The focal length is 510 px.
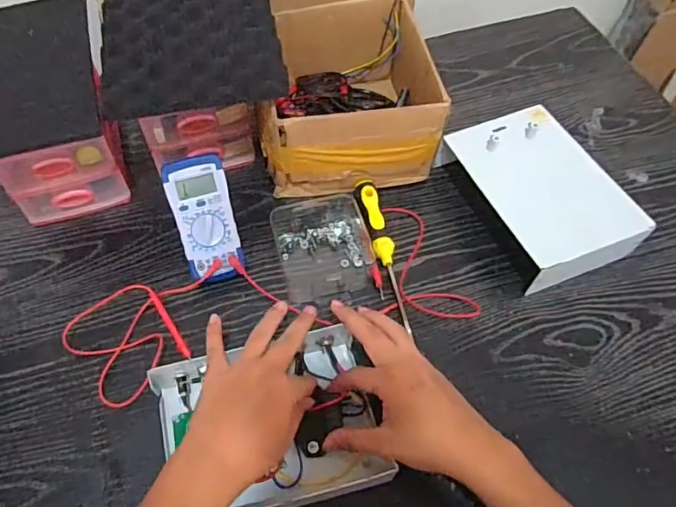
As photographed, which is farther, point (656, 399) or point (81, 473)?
point (656, 399)

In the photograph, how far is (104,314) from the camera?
1.819 ft

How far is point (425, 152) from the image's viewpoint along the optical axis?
620mm

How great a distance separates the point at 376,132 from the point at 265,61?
14.5 cm

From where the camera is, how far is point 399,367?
457 mm

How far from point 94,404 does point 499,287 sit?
1.522ft

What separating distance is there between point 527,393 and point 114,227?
0.52m

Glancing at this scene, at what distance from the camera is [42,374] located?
511 millimetres

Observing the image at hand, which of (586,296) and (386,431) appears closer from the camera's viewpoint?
(386,431)

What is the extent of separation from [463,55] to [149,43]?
0.47m

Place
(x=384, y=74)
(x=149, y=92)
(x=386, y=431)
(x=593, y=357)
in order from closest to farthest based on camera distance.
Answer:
(x=386, y=431) < (x=149, y=92) < (x=593, y=357) < (x=384, y=74)

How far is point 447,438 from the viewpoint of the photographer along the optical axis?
430mm

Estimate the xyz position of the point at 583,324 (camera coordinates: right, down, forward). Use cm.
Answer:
(26.6, 7.9, 59.2)

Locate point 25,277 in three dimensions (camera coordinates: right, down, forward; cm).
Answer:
(-38.0, 2.9, 57.2)

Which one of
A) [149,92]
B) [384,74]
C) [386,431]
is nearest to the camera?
[386,431]

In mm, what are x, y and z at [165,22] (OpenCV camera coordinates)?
(-199, -263, 561)

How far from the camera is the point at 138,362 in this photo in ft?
1.75

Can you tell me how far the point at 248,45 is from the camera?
0.55 m

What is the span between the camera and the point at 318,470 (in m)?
0.48

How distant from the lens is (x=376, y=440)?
450mm

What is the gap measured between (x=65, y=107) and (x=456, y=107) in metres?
0.57

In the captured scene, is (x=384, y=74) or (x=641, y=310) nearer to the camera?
(x=641, y=310)

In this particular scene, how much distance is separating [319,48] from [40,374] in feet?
1.76
